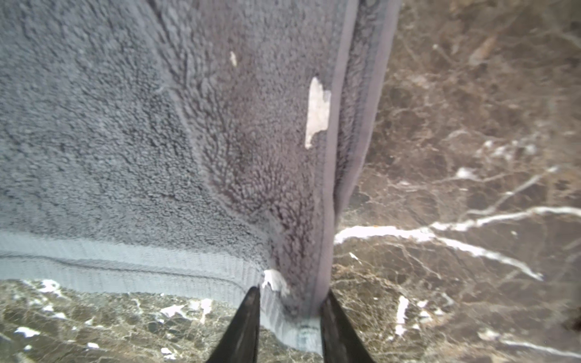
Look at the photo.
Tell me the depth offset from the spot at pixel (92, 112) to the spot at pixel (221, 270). Roughly 0.050 m farther from the camera.
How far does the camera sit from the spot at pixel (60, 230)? Depth: 0.117 m.
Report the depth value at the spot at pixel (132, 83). Looks like 0.083 m.
